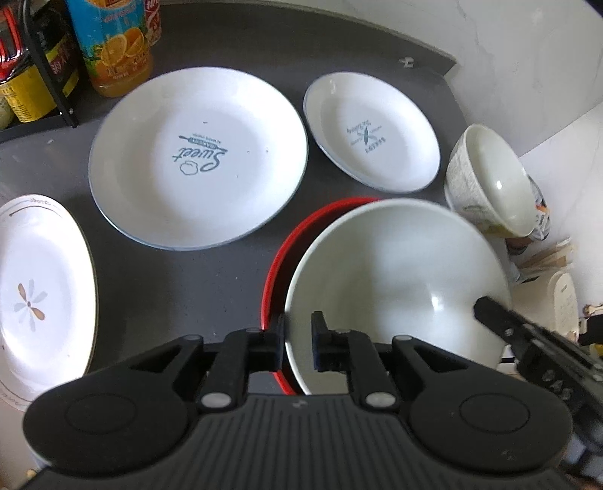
The direct distance between the red plate at (280,256) and the white bowl at (396,279) works out to 0.088 m.
Looking through the camera, the point at (170,241) is about 0.200 m away.
Ranking the point at (394,125) and the red plate at (280,256) by depth, the farther comes out as the point at (394,125).
Of the white bowl at (396,279) and the point at (179,351), the one farther from the camera is the white bowl at (396,279).
In camera coordinates, the point at (159,227) has a depth of 0.213 m.
The point at (340,43) is at a depth of 0.365 m.
